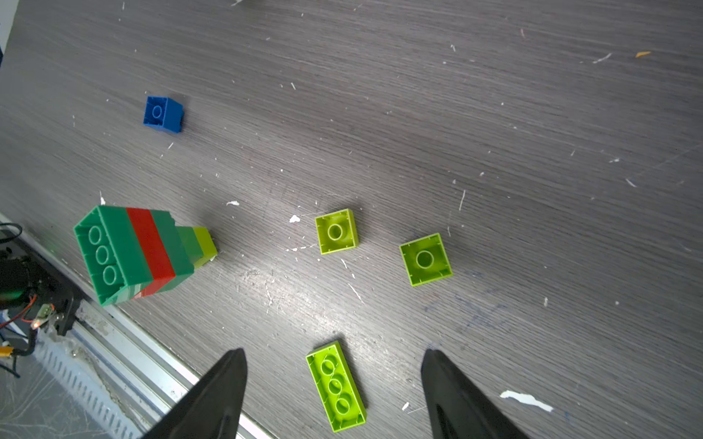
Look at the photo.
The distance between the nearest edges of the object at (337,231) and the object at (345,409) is 0.075 m.
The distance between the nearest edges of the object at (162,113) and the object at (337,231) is 0.202 m.
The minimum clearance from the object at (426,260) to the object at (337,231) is 0.036 m.
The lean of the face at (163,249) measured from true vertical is 8 deg.
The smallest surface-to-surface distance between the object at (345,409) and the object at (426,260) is 0.085 m.
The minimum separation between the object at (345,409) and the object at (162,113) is 0.270 m.
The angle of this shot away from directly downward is 14 deg.
